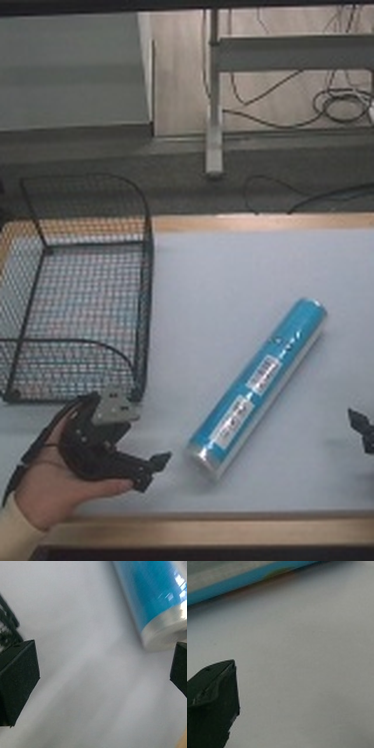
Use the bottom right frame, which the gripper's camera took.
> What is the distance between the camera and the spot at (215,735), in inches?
3.2 in
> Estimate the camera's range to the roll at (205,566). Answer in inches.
6.7 in
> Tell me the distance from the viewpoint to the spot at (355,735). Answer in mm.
127 mm
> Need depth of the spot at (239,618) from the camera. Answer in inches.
7.3 in
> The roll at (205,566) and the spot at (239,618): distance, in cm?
3.9 cm
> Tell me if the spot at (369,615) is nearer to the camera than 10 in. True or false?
true
